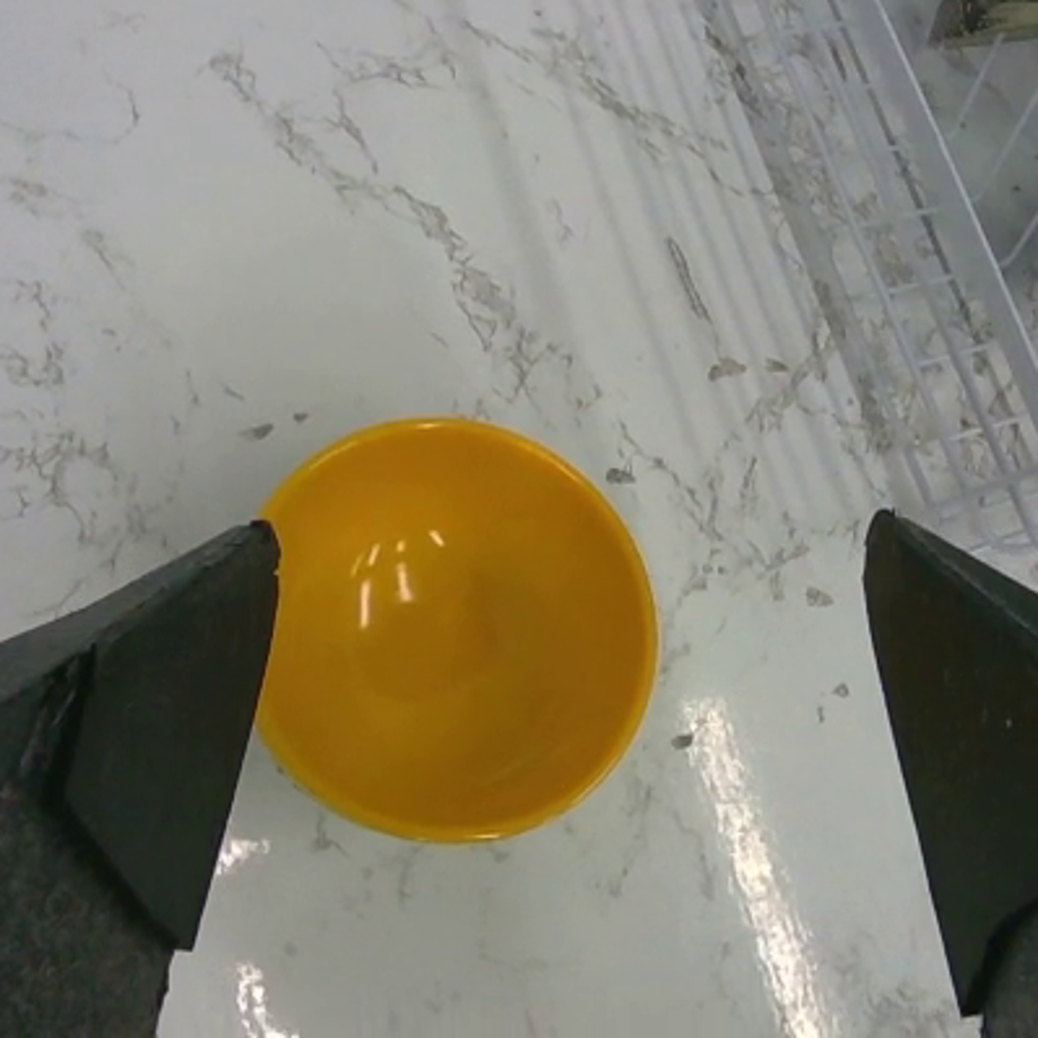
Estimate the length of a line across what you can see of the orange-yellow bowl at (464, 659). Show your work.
Physical size ≈ 11.0 cm
Edge pixels: (453, 841), (464, 423)
Size in the image = √((464 - 453)² + (841 - 423)²) = 418 px
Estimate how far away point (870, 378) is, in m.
0.41
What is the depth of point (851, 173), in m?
0.44
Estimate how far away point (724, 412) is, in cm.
38.7
